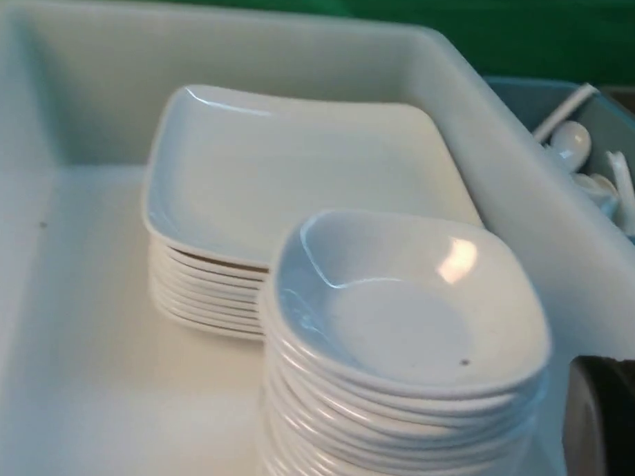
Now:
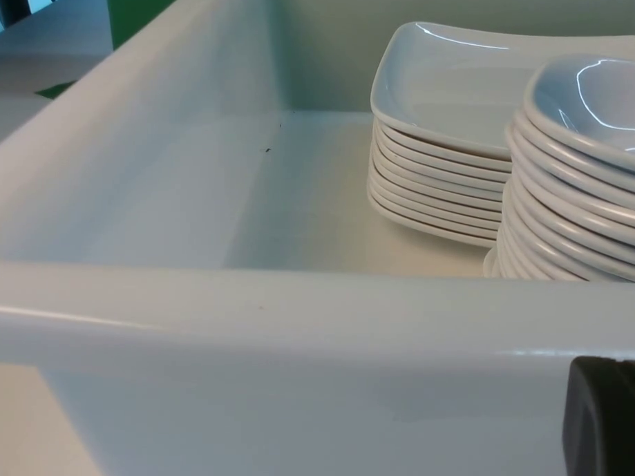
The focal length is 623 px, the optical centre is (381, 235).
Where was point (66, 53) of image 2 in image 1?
out of view
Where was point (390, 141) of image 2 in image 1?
[170, 258]
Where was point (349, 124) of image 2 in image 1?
[129, 183]
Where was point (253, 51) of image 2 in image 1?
[14, 130]
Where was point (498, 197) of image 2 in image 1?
hidden
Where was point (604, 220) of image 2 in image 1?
[332, 412]
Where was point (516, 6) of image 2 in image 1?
[294, 70]
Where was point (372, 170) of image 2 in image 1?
[154, 277]
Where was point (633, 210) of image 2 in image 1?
[353, 407]
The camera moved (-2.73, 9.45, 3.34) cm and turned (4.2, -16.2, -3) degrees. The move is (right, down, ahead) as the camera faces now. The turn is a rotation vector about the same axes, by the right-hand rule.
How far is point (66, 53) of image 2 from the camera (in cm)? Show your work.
Match in image 1: out of view, so can't triangulate
Depth ≈ 73.7 cm
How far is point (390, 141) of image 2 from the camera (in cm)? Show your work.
Match in image 1: (170, 258)
Lens distortion: small
Corrected for the turn = (170, 258) rotated by (-4.2, 16.2, 3) degrees = (351, 296)
Parallax in y = 296 − 141 = 155 px
Pixels from centre = 296 − 235 = 61 px
Depth = (focal length × move down − pixels from centre × move ahead) ÷ parallax = (623 × 9.45 − 61 × 3.34) ÷ 155 = (5887.35 − 203.74) ÷ 155 = 5683.61 ÷ 155 = 36.7 cm
